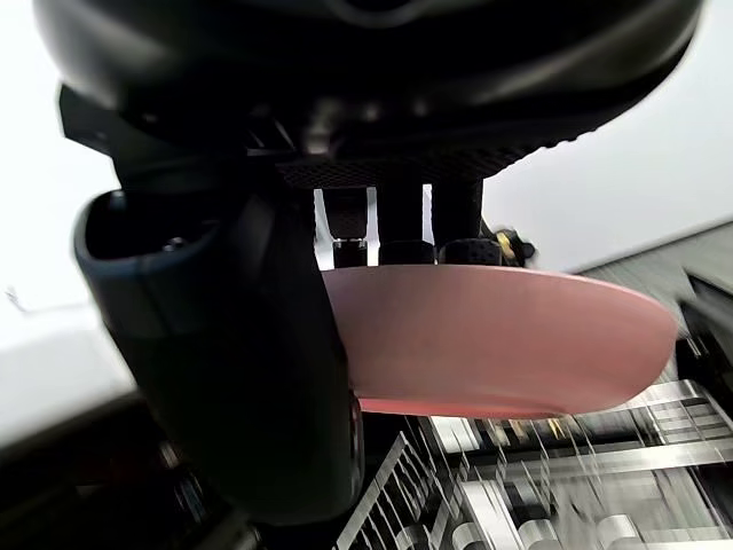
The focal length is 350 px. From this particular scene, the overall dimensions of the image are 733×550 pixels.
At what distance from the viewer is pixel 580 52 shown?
0.043 meters

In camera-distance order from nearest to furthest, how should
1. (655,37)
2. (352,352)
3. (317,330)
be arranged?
1. (655,37)
2. (317,330)
3. (352,352)

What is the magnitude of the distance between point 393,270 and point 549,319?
0.039 m

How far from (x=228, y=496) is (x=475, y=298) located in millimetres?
68

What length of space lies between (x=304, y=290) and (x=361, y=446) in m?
0.052

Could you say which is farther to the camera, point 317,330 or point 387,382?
point 387,382

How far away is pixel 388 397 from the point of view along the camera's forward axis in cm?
8.5

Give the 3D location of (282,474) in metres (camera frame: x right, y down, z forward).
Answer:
(-0.017, 0.038, 0.067)

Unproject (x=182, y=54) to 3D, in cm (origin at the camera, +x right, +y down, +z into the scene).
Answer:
(-2.3, -2.7, 4.1)

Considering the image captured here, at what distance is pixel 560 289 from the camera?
8.3 centimetres

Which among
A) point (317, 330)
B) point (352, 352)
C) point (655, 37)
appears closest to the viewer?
point (655, 37)

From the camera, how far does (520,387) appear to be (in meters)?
0.087

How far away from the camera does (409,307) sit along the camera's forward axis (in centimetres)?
8.3

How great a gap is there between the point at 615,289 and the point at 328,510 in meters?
0.086

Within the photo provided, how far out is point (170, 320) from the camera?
0.049 m

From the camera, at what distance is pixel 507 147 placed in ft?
0.216

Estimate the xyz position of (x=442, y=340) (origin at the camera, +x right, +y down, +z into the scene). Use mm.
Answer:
(17, 15, 83)

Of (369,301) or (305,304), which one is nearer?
(305,304)

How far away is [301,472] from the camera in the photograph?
0.225ft

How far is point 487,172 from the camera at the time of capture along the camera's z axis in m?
0.085

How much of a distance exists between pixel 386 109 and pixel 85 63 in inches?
1.58

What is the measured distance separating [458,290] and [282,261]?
4.4 centimetres

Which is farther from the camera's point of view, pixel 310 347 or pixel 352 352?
pixel 352 352
